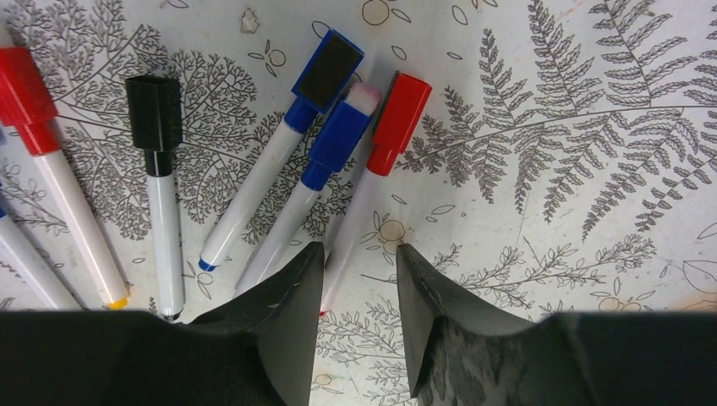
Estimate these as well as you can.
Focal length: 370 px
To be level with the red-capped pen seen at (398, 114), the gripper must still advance 0.018 metres.
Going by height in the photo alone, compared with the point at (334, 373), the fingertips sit higher.
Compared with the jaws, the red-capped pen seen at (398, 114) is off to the right.
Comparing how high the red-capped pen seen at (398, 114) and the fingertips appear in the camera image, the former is higher.
